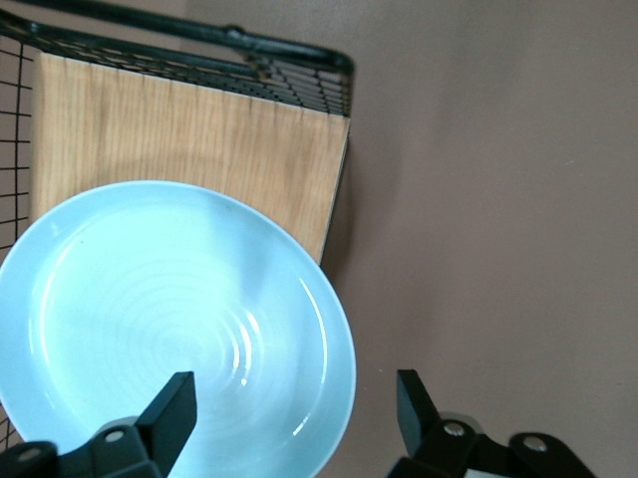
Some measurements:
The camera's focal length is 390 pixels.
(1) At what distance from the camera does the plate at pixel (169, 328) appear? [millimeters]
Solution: ~189 mm.
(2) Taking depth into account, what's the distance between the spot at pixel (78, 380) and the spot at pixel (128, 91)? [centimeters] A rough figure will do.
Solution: ~14 cm.
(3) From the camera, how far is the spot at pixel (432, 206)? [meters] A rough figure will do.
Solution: ~0.34 m.
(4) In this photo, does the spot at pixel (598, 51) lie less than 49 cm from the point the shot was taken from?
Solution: Yep.
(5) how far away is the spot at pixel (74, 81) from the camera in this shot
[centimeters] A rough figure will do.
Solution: ~17 cm.
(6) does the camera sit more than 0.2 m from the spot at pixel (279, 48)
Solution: Nope.
